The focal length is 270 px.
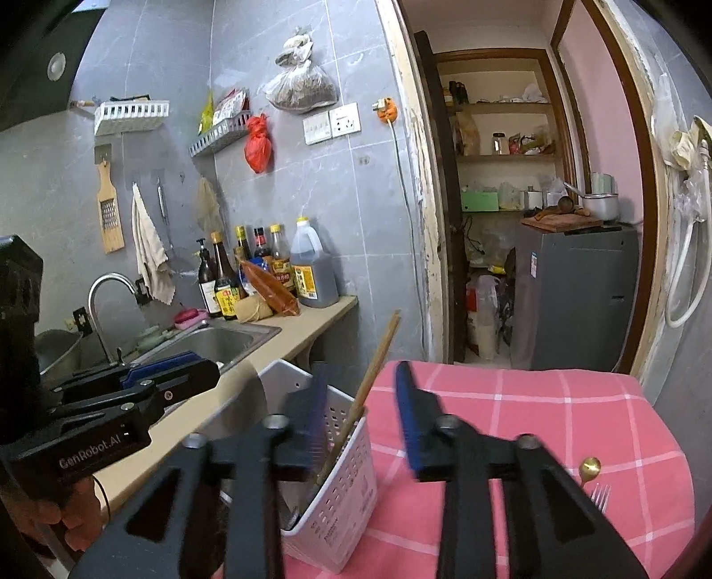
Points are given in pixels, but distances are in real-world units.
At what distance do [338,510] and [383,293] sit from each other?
0.647 m

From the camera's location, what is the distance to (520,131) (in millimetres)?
1384

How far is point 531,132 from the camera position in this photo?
1.351 metres

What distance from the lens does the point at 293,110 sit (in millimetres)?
601

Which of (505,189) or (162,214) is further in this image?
(505,189)

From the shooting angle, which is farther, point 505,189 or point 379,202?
point 505,189

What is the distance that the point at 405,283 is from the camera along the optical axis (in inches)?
28.65

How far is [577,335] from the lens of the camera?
2.797ft

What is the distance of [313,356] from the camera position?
0.968 metres

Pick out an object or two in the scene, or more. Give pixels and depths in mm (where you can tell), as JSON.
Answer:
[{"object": "white perforated utensil basket", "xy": [343, 472], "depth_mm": 148}, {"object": "gold spoon", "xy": [588, 468]}, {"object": "pink checked tablecloth", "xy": [512, 414], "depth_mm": 282}, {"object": "fork", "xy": [601, 495]}]

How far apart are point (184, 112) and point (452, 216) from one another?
53.35 inches

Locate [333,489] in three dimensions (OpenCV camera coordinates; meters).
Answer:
(-0.015, 0.113, 0.136)

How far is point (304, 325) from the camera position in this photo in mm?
664

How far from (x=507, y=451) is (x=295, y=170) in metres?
0.830

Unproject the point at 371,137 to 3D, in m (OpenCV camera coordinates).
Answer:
(0.035, -0.415, 0.611)

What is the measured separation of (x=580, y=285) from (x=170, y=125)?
162.1 cm

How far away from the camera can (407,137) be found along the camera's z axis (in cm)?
58.1

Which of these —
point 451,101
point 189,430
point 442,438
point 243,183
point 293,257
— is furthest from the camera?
point 451,101
